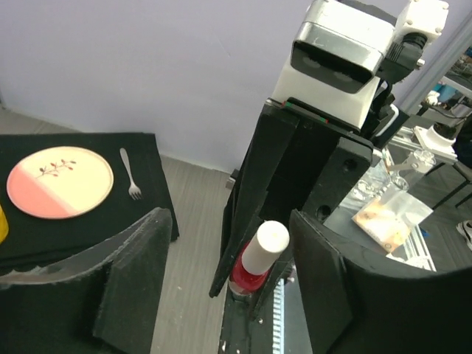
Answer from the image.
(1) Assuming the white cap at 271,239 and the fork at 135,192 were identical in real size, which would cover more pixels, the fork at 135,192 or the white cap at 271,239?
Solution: the white cap
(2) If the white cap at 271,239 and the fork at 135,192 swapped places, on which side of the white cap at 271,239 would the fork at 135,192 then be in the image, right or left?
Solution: right
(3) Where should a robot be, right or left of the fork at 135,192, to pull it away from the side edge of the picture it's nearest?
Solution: right
